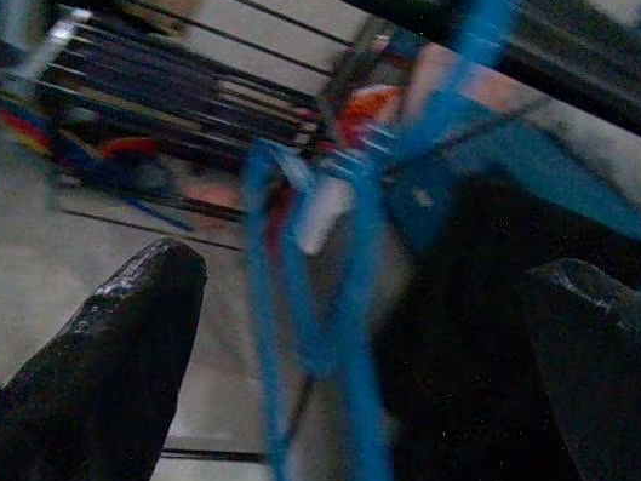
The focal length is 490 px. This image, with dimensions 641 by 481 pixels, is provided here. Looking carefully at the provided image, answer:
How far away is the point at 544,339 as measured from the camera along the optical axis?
9.1 cm

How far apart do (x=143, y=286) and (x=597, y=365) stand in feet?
0.24

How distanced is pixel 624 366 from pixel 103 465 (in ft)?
0.24

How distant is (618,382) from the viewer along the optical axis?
0.236 ft

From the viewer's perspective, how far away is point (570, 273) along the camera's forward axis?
9.0cm

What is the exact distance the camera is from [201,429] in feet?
2.78

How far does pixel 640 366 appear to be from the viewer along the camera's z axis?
0.224 ft

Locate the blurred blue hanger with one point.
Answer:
(352, 316)

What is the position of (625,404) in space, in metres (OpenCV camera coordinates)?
(0.044, 0.024, 0.070)

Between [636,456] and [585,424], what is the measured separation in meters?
0.01

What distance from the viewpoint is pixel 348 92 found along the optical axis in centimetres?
94.8

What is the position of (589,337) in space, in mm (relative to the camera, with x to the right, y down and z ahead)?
(44, 16, 79)

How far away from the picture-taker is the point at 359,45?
35.85 inches

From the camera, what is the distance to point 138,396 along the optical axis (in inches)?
2.75
